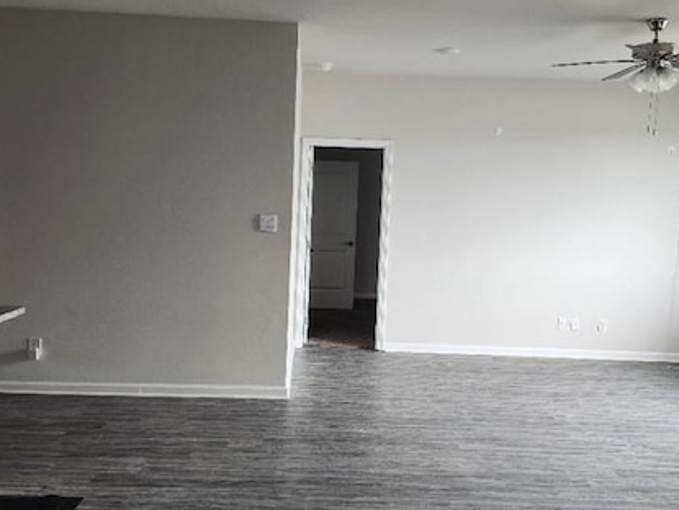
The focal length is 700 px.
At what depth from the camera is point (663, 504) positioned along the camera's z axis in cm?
352

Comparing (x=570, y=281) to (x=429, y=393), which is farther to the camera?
(x=570, y=281)

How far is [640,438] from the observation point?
4566 mm

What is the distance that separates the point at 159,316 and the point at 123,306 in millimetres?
267

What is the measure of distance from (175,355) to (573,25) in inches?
141

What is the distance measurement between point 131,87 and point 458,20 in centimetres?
232

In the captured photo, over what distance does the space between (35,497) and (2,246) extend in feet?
7.55

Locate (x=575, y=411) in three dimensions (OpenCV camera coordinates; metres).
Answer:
(1.72, 1.14, 5.17)

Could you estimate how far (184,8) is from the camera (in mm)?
4738

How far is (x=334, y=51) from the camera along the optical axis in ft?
19.4

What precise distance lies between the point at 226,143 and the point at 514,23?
214 centimetres

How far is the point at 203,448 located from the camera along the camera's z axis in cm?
402

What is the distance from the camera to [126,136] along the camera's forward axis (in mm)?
5005

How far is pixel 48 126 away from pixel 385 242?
133 inches

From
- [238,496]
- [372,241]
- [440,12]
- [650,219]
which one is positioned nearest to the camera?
[238,496]

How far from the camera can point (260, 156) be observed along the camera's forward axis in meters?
5.04

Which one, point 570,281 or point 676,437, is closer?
point 676,437

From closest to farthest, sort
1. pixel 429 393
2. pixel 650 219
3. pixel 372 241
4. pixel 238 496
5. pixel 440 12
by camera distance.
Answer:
pixel 238 496
pixel 440 12
pixel 429 393
pixel 650 219
pixel 372 241

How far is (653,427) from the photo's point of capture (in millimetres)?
4833

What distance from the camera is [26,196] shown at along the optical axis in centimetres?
497

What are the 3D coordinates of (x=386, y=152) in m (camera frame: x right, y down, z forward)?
(0.47, -1.01, 7.02)

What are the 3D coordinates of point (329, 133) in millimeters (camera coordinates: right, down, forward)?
(-101, -1210, 7038)
